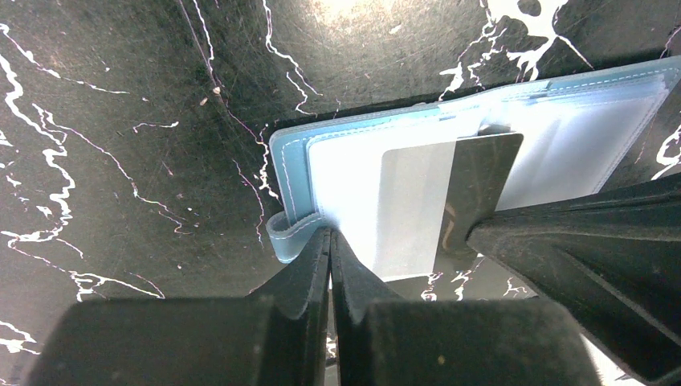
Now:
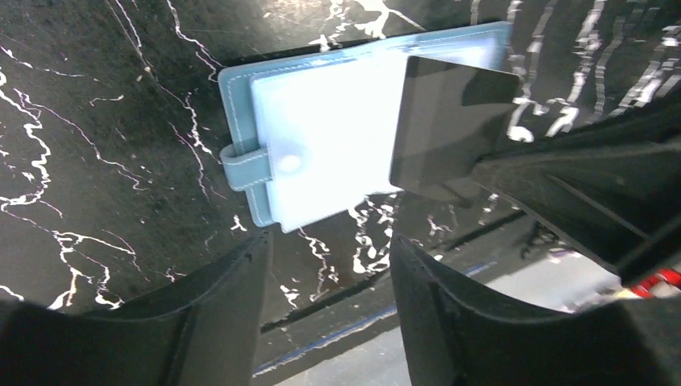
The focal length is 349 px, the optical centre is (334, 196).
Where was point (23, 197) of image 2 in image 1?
[37, 233]
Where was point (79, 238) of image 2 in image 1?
[101, 280]
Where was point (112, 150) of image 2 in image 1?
[154, 188]
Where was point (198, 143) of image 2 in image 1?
[265, 186]
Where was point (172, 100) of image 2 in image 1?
[242, 132]
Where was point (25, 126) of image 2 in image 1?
[44, 152]
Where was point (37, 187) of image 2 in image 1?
[55, 224]
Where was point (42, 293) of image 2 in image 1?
[49, 331]
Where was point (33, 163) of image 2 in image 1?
[51, 196]
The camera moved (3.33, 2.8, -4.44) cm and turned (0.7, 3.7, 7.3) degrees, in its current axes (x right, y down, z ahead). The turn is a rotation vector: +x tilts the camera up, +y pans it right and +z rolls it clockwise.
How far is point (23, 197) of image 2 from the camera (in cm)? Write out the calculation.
Match in image 1: (37, 233)
Lens distortion: small
With the camera's turn undone = (37, 233) rotated by (-0.7, -3.7, -7.3) degrees = (3, 281)
Disparity in y = 281 - 197 = 84 px
Pixels from centre = 281 - 196 = 85 px
Depth = (focal length * move down - pixels from centre * move ahead) / disparity = (349 * 2.8 - 85 * (-4.44)) / 84 = (977.2 - (-377.4)) / 84 = 1354.6 / 84 = 16.1 cm
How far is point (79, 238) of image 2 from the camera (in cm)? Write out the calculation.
Match in image 1: (101, 280)
Lens distortion: small
With the camera's turn undone = (101, 280) rotated by (-0.7, -3.7, -7.3) degrees = (80, 320)
Disparity in y = 320 - 238 = 82 px
Pixels from centre = 320 - 196 = 124 px
Depth = (focal length * move down - pixels from centre * move ahead) / disparity = (349 * 2.8 - 124 * (-4.44)) / 82 = (977.2 - (-550.56)) / 82 = 1527.76 / 82 = 18.6 cm
